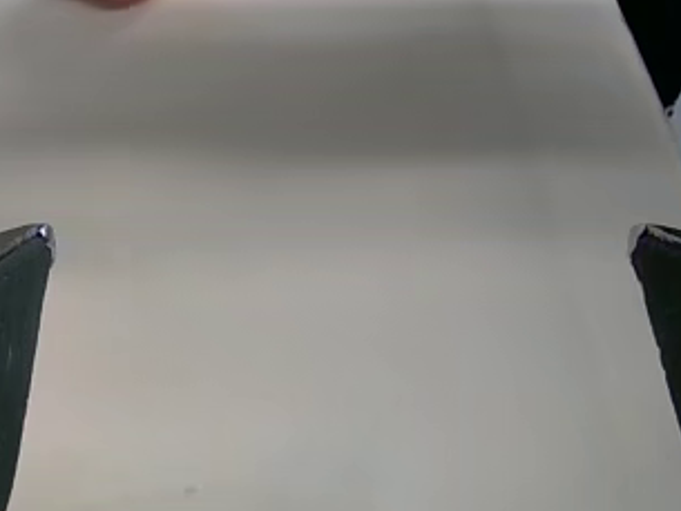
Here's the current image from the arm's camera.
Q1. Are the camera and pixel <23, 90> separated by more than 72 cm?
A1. no

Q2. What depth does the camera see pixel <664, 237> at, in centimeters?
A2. 9.8

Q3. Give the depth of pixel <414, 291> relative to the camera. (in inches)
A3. 11.4

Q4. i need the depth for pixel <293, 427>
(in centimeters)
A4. 25.8

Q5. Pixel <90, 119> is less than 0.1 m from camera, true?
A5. no

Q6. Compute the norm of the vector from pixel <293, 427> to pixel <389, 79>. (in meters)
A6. 0.156

